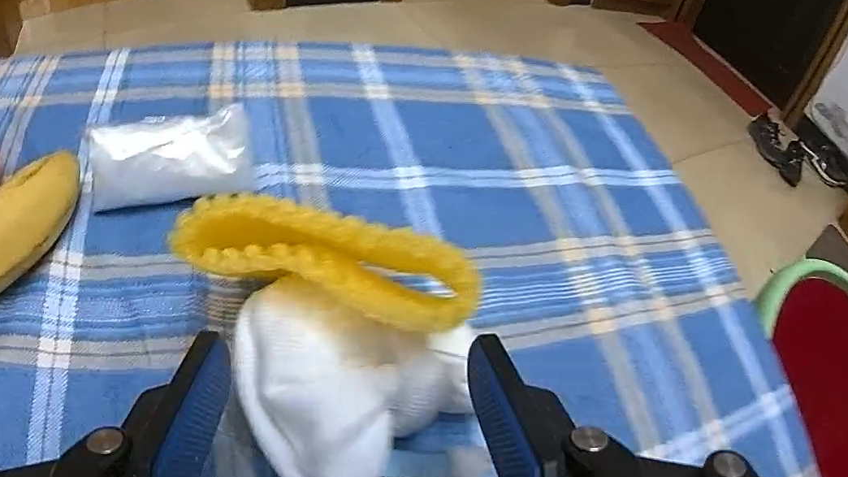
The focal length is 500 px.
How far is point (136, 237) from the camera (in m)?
0.19
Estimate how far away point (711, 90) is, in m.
1.75
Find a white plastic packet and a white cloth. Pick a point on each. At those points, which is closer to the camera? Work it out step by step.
White plastic packet: pixel (155, 158), depth ≈ 18.4 cm
White cloth: pixel (330, 382), depth ≈ 11.7 cm
Compare the depths: 11.7 < 18.4
Closer: white cloth
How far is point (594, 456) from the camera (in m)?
0.07
